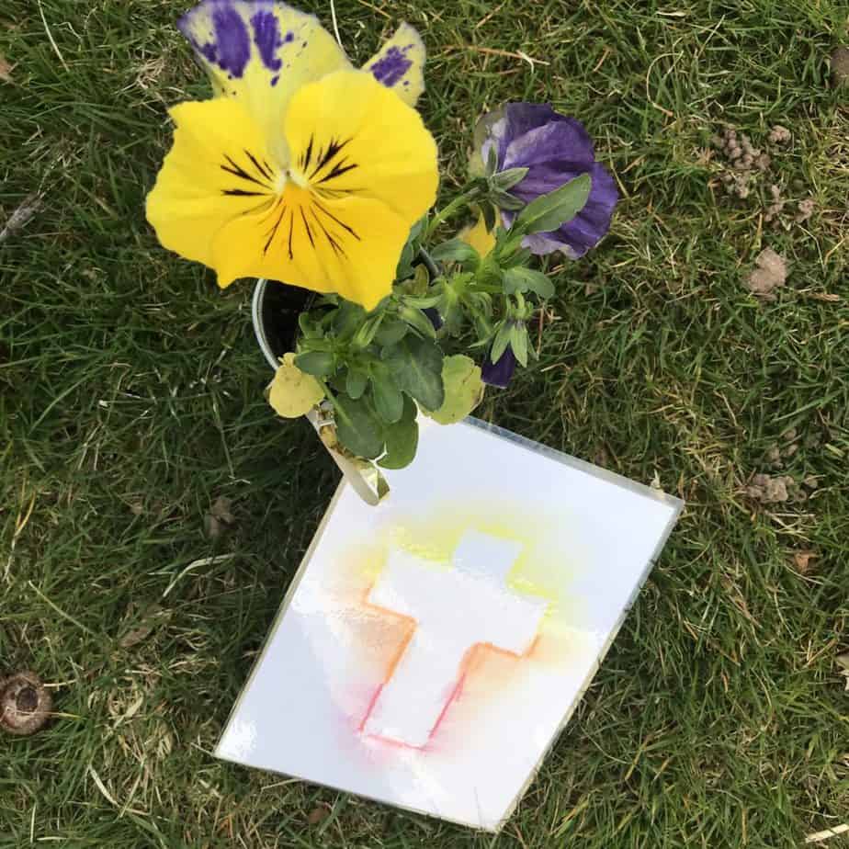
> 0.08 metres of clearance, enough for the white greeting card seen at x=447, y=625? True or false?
false
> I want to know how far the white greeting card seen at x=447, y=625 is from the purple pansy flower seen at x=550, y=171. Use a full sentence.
A straight line from the white greeting card seen at x=447, y=625 to the purple pansy flower seen at x=550, y=171 would be 0.178 metres long.
